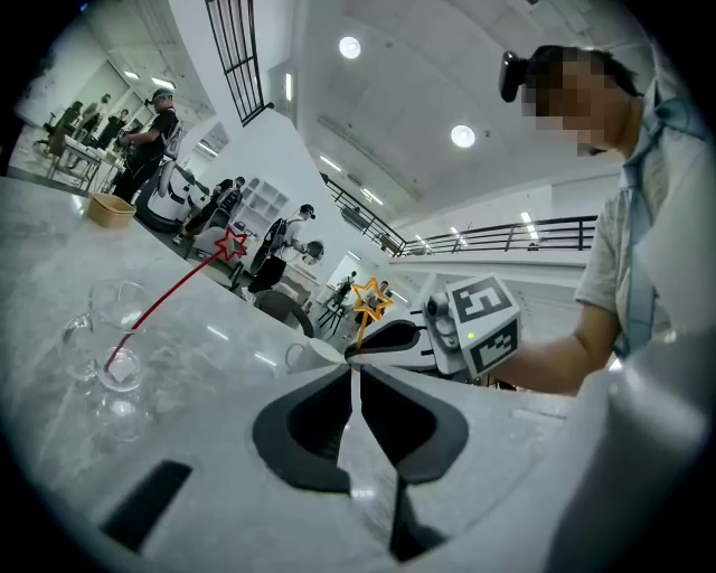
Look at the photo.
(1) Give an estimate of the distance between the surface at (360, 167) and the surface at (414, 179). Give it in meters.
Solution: 1.94
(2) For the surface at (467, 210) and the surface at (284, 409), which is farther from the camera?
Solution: surface at (467, 210)
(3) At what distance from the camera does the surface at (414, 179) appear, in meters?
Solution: 5.10
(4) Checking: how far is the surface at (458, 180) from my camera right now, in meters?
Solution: 4.19
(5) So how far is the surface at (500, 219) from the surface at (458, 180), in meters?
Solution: 1.87
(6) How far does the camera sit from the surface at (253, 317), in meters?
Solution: 0.46
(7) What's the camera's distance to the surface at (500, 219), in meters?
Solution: 3.22
